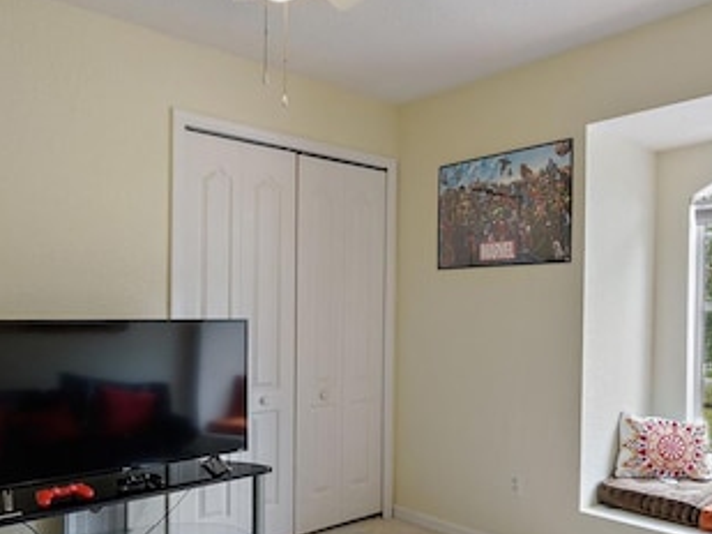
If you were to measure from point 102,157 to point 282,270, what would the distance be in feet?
3.44

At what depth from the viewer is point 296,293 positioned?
3790mm

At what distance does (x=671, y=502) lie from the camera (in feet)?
9.33

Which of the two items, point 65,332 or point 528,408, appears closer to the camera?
point 65,332

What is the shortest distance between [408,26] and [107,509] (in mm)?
2549

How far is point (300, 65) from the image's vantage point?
3.72 meters

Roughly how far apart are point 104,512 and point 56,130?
1.68 m

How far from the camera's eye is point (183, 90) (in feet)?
11.4

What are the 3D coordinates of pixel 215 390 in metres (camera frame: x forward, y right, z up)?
(2.96, -0.60, -0.56)

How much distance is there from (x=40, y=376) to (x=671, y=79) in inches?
113

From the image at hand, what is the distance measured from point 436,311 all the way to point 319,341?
2.41ft

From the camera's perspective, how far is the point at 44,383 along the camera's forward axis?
2.52 m

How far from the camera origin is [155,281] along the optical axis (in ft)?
10.9

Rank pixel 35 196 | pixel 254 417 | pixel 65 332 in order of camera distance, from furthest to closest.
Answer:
pixel 254 417 → pixel 35 196 → pixel 65 332

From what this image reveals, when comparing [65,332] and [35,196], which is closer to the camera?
[65,332]

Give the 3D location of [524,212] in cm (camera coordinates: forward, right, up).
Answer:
(351, 93, 29)

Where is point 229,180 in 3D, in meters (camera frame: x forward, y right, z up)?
(3.58, -0.64, 0.44)

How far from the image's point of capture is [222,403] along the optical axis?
9.77 ft

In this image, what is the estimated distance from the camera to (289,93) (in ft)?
12.6

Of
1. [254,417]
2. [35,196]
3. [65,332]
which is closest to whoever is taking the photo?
[65,332]

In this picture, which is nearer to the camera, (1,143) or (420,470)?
(1,143)

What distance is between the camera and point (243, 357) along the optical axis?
3062 millimetres

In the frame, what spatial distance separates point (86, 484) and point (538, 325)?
2.23m
